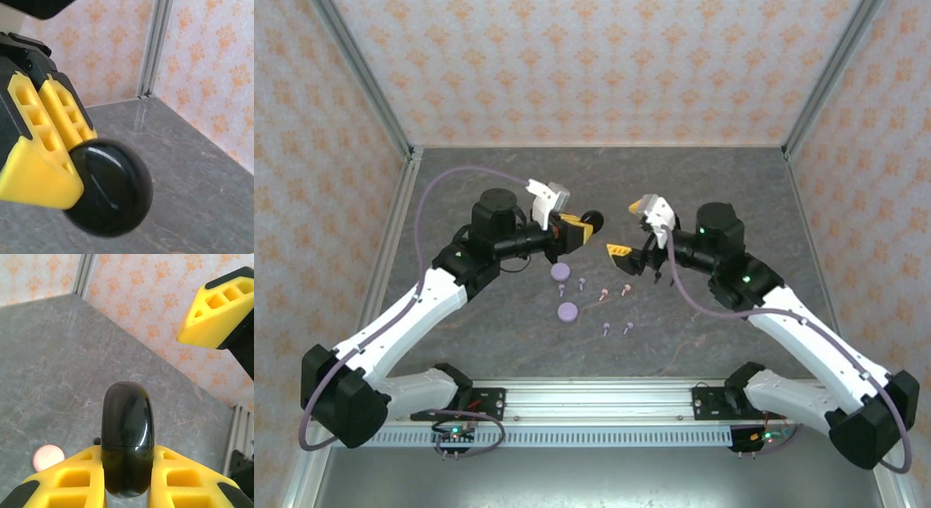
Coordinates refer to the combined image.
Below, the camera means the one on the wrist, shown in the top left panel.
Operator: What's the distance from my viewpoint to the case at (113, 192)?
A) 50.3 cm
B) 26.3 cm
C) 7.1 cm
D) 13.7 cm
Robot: D
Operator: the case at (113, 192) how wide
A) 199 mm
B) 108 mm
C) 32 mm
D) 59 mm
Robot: C
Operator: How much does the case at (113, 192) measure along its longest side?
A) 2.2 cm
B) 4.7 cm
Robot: B
